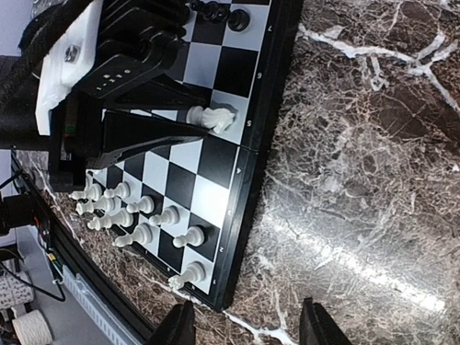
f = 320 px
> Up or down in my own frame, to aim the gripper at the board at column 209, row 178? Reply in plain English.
To aim directly at the board at column 209, row 178, the end effector must shift, in its own frame, down.
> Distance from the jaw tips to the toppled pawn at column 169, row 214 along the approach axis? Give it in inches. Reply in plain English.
5.6 inches along the approach axis.
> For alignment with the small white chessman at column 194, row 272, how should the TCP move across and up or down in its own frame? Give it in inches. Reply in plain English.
Move the gripper 1.7 inches left and 3.9 inches down.
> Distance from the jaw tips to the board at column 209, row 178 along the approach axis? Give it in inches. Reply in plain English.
5.4 inches along the approach axis.
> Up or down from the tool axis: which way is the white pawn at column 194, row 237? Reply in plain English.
In the gripper's frame, the vertical direction toward the white pawn at column 194, row 237 is down.
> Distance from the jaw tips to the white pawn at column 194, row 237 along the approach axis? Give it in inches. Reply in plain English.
4.8 inches along the approach axis.
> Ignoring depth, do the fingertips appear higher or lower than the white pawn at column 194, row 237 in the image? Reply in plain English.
The fingertips are lower in the image.
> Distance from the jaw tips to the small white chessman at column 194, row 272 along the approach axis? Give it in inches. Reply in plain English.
4.5 inches along the approach axis.
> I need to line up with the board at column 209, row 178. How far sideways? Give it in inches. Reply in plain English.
Roughly 1.1 inches left.
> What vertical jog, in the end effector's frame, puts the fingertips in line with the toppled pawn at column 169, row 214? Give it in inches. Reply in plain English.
The up/down move of the end effector in its own frame that lines it up with the toppled pawn at column 169, row 214 is 2.4 inches down.
